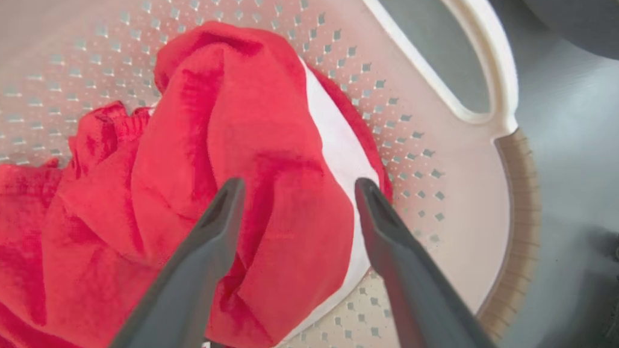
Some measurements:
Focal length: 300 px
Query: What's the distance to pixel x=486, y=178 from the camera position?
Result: 13.5 cm
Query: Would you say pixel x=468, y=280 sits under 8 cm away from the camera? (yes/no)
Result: no
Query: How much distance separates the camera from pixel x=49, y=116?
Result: 17.5 cm
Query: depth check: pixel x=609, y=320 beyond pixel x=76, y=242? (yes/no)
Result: yes
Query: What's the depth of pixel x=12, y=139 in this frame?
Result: 16.7 cm
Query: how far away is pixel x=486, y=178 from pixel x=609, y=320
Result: 32.9 cm
